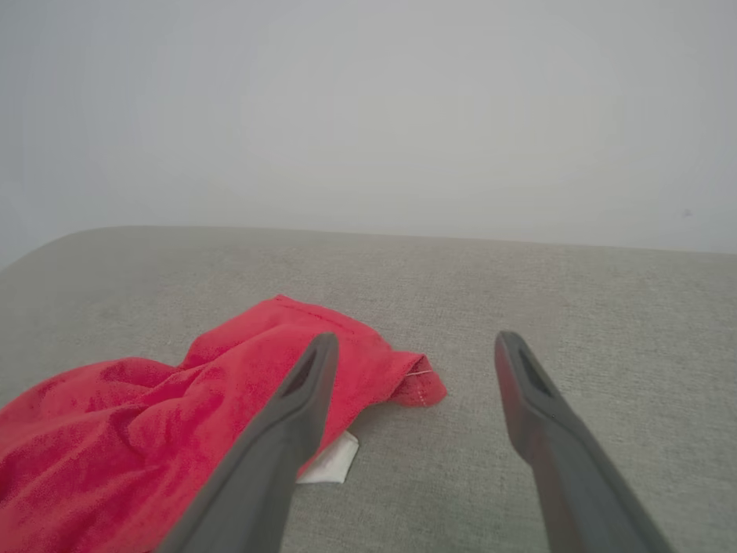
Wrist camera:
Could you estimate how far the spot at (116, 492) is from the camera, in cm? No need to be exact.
18 cm, roughly.
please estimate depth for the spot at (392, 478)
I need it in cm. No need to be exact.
About 21 cm from the camera.
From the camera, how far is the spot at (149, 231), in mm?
Approximately 531 mm.
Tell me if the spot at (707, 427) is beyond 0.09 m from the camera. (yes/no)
Yes.
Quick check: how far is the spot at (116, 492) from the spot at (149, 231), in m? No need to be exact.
Estimated: 0.42 m.
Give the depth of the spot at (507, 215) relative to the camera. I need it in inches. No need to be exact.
It's roughly 20 in from the lens.
